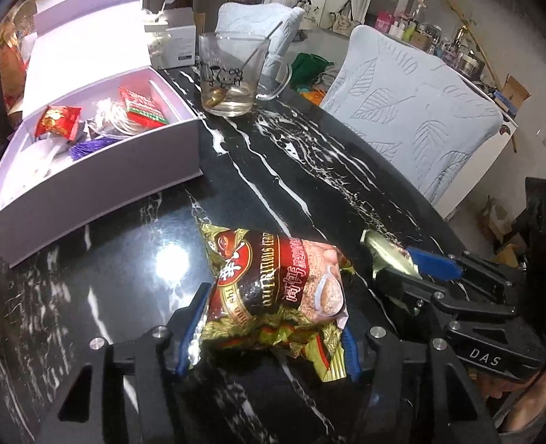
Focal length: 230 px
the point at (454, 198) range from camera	115.1 cm
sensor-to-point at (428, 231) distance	21.3 cm
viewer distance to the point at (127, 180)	14.6 cm
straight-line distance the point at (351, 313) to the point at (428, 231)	19.3 cm
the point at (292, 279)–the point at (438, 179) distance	50.5 cm
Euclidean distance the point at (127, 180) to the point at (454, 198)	168.5 cm
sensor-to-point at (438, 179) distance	40.5 cm
